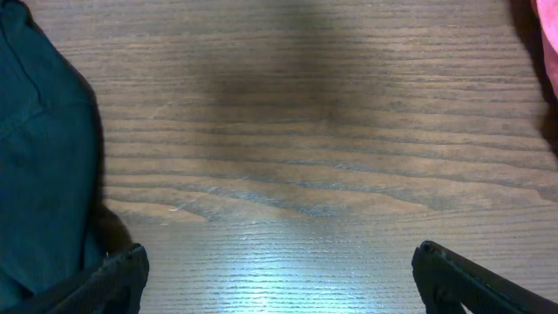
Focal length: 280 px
the spot at 284,159 depth (from camera)	20.7 cm.
the spot at 540,283 distance from lens	19.8 cm.
distance camera to the spot at 277,293	20.1 cm.
true distance the spot at 255,201 to the spot at 47,108	16.3 cm.
the spot at 459,232 distance to camera	20.1 cm.
